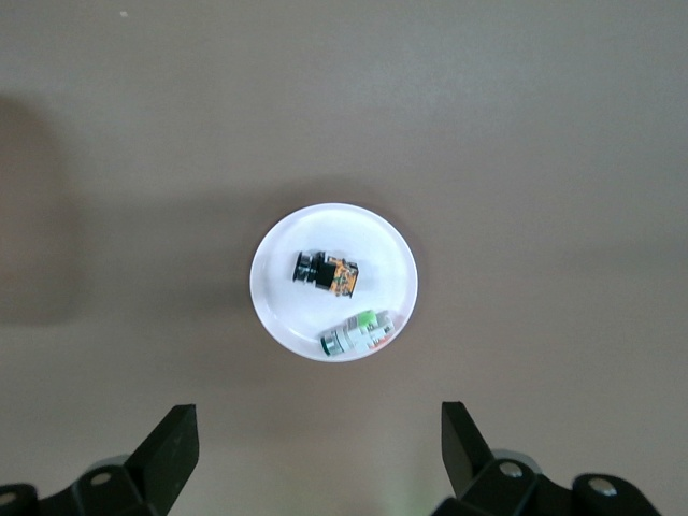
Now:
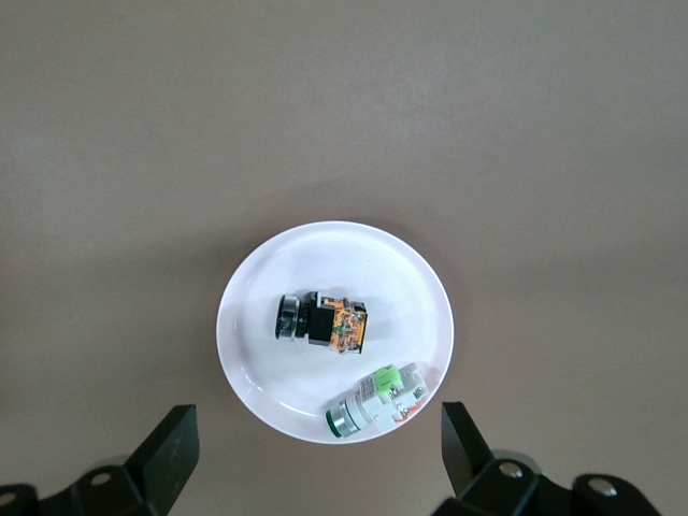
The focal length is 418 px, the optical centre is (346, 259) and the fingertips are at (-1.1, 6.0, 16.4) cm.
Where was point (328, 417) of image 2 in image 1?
[322, 341]
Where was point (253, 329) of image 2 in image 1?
[276, 273]
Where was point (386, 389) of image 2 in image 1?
[365, 324]
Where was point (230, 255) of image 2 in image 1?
[265, 218]
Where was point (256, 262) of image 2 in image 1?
[283, 227]
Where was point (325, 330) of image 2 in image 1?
[327, 279]
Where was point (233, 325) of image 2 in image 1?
[262, 269]
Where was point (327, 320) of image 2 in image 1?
[330, 272]
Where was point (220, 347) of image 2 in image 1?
[252, 283]
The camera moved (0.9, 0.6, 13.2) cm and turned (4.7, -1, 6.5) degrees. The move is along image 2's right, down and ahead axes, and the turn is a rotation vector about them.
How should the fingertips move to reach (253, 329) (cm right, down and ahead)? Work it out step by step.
Same point in image 1: (276, 273)
Lens distortion: small
Without the rotation = (276, 273) rotated by (-4.7, 1, -6.5) degrees = (287, 315)
Shift in x = 287 - 253 = 34 px
Pixels from centre = 287 - 346 = -59 px
Depth = (focal length × move right - pixels from centre × move ahead) / shift = (418 × 0.9 - (-59) × 13.2) / 34 = (376.2 - (-778.8)) / 34 = 1155 / 34 = 34.0 cm
Right of the camera = (x - centre x) × depth / focal length = (253 - 346) × 34.0 / 418 = -7.6 cm
Down from the camera = (y - centre y) × depth / focal length = (329 - 259) × 34.0 / 418 = 5.7 cm
From the fingertips = (right, down, depth) - fingertips = (-7.6, 5.7, 34.0) - (-1.1, 6.0, 16.4) = (-6.5, -0.3, 17.6) cm
Would the fingertips close on that exact spot? no
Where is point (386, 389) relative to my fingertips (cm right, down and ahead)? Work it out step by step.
Same point in image 1: (365, 324)
Lens distortion: small
Without the rotation = (365, 324) rotated by (-4.7, 1, -6.5) degrees = (382, 357)
Shift in y = 357 - 389 = -32 px
Pixels from centre = 357 - 259 = 98 px
Depth = (focal length × move down - pixels from centre × move ahead) / shift = (418 × 0.6 - 98 × 13.2) / (-32) = (250.8 - 1293.6) / (-32) = -1042.8 / (-32) = 32.6 cm
Right of the camera = (x - centre x) × depth / focal length = (386 - 346) × 32.6 / 418 = 3.1 cm
Down from the camera = (y - centre y) × depth / focal length = (389 - 259) × 32.6 / 418 = 10.1 cm
From the fingertips = (right, down, depth) - fingertips = (3.1, 10.1, 32.6) - (-1.1, 6.0, 16.4) = (4.2, 4.1, 16.2) cm
Would the fingertips close on that exact spot? no
